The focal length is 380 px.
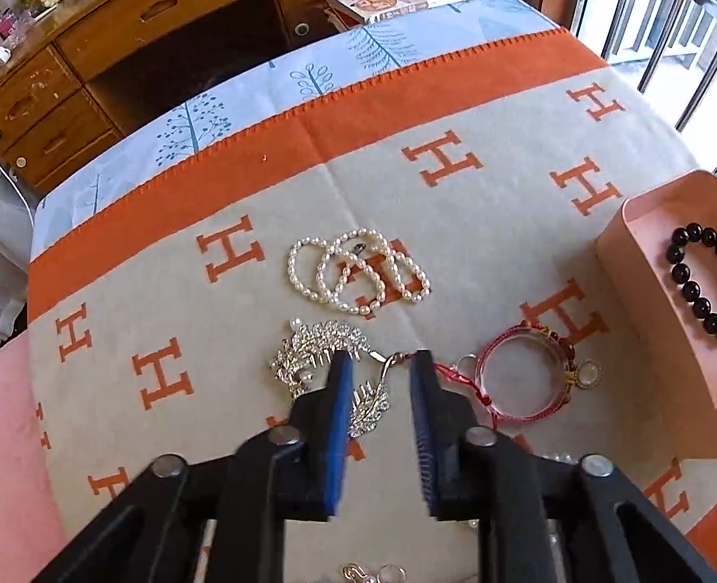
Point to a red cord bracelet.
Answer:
(520, 374)

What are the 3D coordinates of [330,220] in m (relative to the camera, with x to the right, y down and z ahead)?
(-0.020, -0.050, 0.268)

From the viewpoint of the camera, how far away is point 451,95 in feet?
0.97

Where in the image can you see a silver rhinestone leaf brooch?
[325,367]

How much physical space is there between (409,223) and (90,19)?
2.742 feet

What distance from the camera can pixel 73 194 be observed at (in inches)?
13.12

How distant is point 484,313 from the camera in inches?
9.03

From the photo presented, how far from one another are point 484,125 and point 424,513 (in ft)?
0.94

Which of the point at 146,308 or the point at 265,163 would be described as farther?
the point at 265,163

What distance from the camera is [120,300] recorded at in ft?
0.90

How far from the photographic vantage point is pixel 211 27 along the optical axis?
68.3 centimetres

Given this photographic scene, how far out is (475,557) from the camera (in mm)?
179

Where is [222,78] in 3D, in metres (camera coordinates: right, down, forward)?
(-0.356, -0.539, 0.831)

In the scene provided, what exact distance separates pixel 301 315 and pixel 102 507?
0.23 metres

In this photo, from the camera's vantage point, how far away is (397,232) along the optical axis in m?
0.26

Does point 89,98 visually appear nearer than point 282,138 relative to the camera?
No

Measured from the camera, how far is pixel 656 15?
0.75m

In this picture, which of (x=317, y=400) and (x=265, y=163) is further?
(x=265, y=163)

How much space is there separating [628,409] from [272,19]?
960mm
